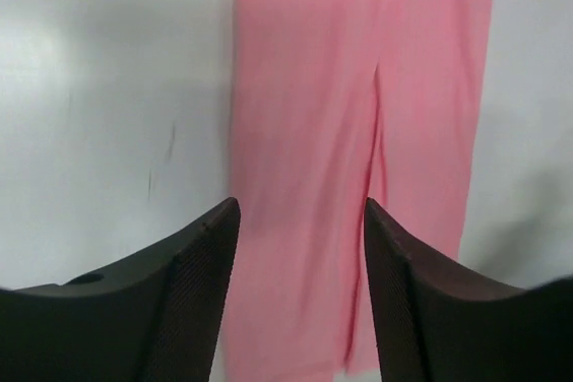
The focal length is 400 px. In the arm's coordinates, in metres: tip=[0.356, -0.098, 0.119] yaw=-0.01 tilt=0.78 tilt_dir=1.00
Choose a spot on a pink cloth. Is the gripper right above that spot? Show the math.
Pink cloth: pixel (363, 8)
Where the gripper would land: (220, 147)
Gap right in the picture ~ 0.100 m
Gap up in the picture ~ 0.087 m
Picture right, in the arm's axes = (cos(yaw), sin(yaw)) = (cos(-0.01), sin(-0.01)) = (1.000, -0.010)
Picture up, in the arm's axes = (-sin(yaw), cos(yaw)) = (0.010, 1.000)
Move = gap right * picture right + gap up * picture up = 0.100 * (1.000, -0.010) + 0.087 * (0.010, 1.000) = (0.101, 0.086) m
Target = tip + move = (0.356, -0.098) + (0.101, 0.086) = (0.457, -0.012) m
Distance to move = sqrt(0.101**2 + 0.086**2) = 0.133 m
Lined up (within 0.02 m)? 0.133 >= 0.02, so no
